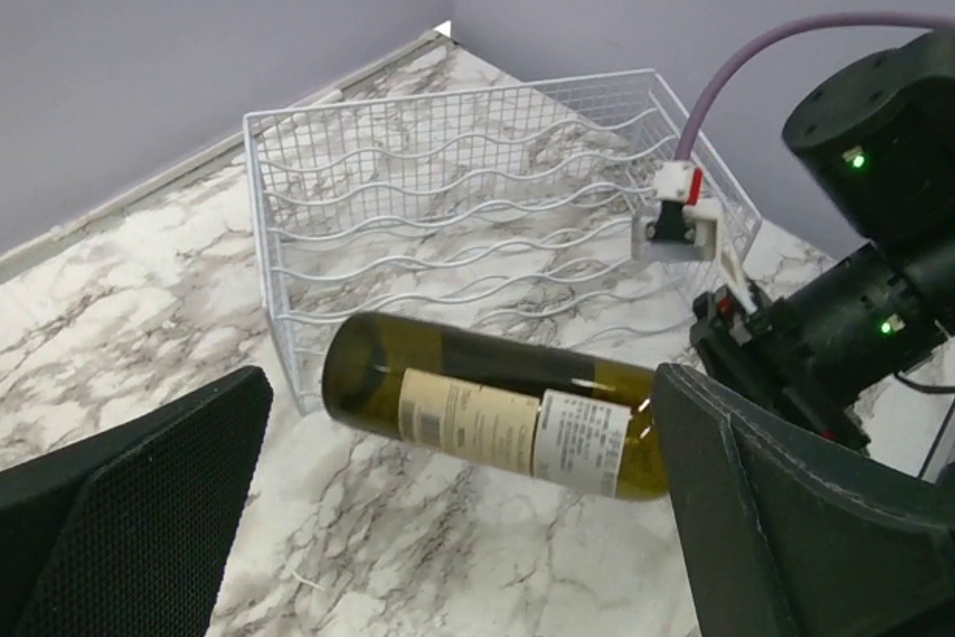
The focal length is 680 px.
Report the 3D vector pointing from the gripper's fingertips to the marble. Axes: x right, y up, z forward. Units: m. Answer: -0.051, -0.167, 0.331
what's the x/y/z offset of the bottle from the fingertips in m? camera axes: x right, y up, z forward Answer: 0.026, -0.042, 0.204
